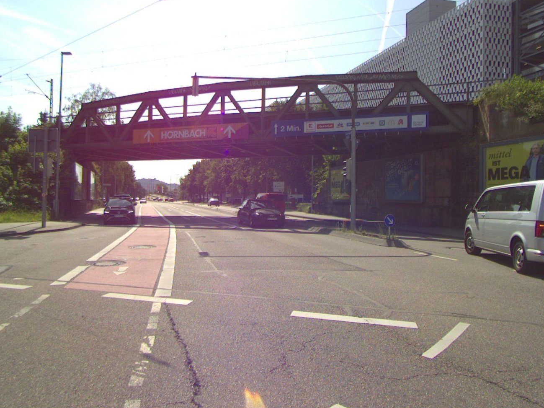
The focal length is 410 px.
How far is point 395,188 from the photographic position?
1086 inches

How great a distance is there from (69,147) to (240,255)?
25124mm

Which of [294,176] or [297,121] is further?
[294,176]

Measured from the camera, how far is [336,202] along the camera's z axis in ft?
118

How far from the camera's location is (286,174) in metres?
63.5

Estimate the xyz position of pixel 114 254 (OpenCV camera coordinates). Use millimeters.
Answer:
(-4127, 1269, 10488)

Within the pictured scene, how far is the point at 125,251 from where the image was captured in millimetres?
10891

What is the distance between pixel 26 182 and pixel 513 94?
90.0 ft

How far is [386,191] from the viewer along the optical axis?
28.6 meters

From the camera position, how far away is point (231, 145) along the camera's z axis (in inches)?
1329

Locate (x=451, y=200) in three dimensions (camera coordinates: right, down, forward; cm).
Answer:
(958, -22, 2337)

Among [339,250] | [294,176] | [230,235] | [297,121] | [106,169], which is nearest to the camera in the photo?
[339,250]

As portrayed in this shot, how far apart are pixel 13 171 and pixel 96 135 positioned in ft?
24.9

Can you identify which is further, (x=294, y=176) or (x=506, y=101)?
(x=294, y=176)

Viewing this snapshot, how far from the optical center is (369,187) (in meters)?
31.0

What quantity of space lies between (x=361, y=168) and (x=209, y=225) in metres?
15.9

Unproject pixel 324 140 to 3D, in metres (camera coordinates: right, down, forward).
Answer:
(3.70, -4.37, 29.96)

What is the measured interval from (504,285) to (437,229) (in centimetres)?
1283

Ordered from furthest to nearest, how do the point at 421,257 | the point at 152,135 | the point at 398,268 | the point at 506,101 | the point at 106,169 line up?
the point at 106,169 → the point at 152,135 → the point at 506,101 → the point at 421,257 → the point at 398,268

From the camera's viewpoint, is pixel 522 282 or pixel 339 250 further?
pixel 339 250

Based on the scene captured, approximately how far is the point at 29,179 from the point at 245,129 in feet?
48.7

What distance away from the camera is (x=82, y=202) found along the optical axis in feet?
121

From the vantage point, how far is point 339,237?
52.4 feet
